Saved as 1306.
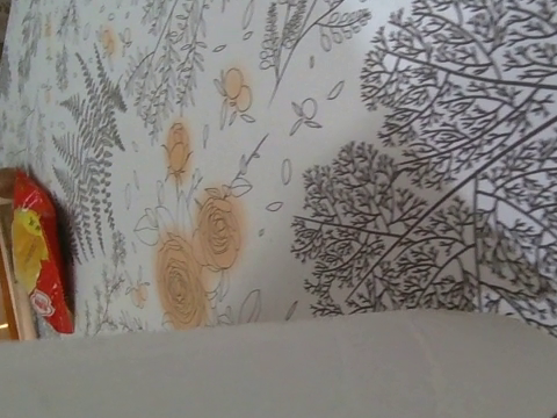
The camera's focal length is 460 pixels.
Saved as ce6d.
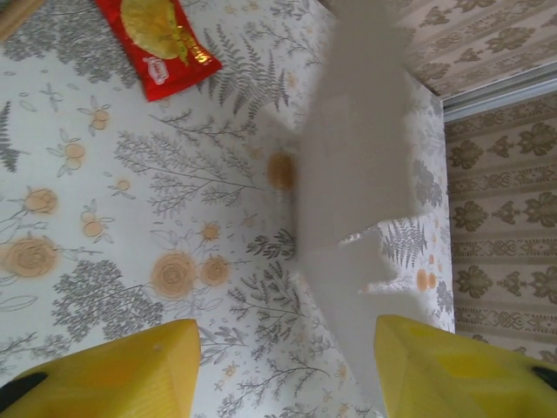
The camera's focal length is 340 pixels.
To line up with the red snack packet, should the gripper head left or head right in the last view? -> left
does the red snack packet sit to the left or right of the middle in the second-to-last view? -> left
